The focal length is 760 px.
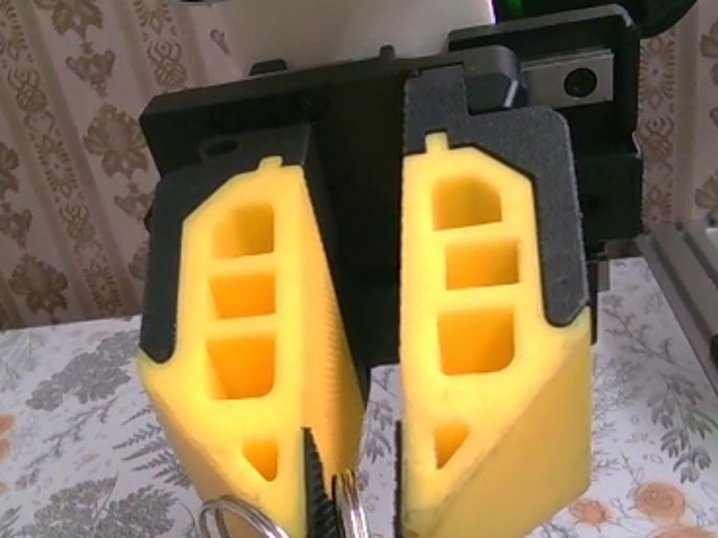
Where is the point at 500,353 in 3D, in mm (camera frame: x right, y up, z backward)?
(20, -12, -107)

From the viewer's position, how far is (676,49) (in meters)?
0.656

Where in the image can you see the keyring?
(352,531)

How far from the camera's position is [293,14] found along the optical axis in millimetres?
147

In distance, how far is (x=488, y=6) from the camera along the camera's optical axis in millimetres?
149

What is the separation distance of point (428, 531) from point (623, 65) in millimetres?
98

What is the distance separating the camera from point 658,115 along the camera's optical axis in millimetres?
680

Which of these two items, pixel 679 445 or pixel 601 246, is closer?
pixel 601 246

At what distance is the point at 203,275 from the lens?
0.381ft

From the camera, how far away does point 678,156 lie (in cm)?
69.3

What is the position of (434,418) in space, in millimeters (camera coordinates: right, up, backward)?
(10, -19, -97)

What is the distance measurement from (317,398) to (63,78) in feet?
2.275

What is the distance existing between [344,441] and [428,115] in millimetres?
55

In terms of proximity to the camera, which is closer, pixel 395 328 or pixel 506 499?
pixel 506 499

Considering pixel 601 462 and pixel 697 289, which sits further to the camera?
pixel 697 289

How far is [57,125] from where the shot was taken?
740mm

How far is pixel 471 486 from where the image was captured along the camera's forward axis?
9.2cm

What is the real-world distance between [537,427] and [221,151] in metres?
0.077
